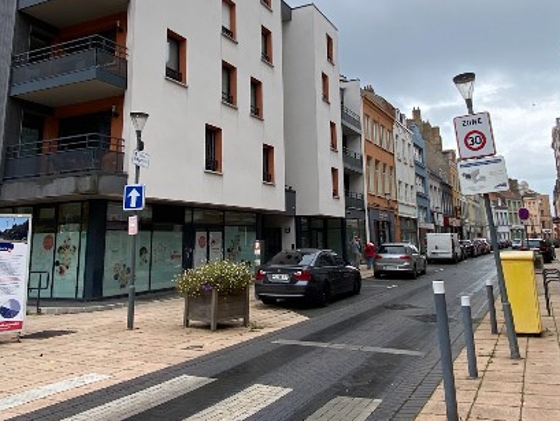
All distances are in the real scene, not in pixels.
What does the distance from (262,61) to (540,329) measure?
18173 mm

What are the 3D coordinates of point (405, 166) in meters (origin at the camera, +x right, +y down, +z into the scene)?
(12.23, -4.24, 44.11)

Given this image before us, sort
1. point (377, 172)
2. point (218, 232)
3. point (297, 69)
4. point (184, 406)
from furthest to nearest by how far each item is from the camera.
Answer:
1. point (377, 172)
2. point (297, 69)
3. point (218, 232)
4. point (184, 406)

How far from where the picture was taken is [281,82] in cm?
2375

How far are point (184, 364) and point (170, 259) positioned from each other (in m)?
11.0

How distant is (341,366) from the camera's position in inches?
263

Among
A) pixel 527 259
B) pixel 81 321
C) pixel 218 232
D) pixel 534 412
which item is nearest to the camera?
pixel 534 412

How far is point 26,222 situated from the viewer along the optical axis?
959cm

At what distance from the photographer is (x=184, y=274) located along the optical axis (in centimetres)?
1011

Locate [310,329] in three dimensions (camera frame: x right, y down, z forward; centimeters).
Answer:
(65, 246, 972)

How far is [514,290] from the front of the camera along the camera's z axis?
7.71 m

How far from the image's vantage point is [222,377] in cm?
633

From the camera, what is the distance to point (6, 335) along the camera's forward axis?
1013 cm

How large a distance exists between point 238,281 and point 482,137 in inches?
224

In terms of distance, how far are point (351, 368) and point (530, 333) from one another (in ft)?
11.1

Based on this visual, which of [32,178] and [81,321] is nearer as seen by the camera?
[81,321]

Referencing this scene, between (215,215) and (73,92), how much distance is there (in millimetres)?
7144

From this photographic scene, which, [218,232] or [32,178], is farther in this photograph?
[218,232]

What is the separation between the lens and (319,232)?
29.2 metres

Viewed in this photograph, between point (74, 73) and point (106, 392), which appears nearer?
point (106, 392)

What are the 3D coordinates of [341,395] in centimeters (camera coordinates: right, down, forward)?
(72, 211, 537)

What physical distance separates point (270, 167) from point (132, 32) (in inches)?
354

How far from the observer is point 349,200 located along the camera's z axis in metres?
31.4
